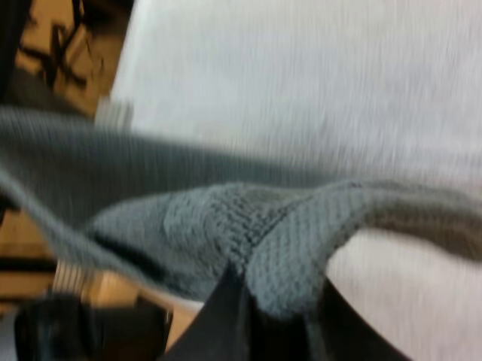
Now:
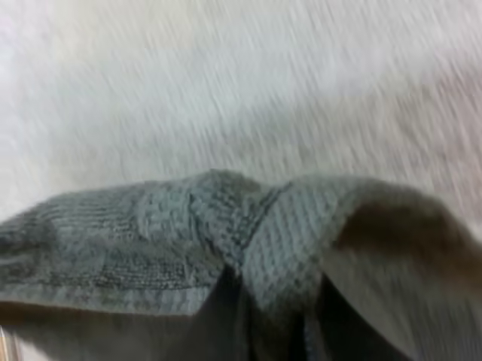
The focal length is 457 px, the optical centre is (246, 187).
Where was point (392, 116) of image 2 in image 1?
out of view
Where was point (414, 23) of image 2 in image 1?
out of view
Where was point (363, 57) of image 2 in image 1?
out of view
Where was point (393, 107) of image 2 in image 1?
out of view
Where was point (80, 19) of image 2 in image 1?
out of view
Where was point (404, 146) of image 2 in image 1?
out of view
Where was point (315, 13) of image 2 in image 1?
out of view
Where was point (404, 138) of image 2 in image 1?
out of view
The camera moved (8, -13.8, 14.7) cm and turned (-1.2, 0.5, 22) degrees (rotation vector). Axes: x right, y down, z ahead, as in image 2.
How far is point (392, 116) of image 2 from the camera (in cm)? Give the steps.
In image 1: out of view, so can't triangulate
Depth ≈ 19.9 cm
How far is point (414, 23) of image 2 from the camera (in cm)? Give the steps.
In image 1: out of view, so can't triangulate
Depth ≈ 18.9 cm
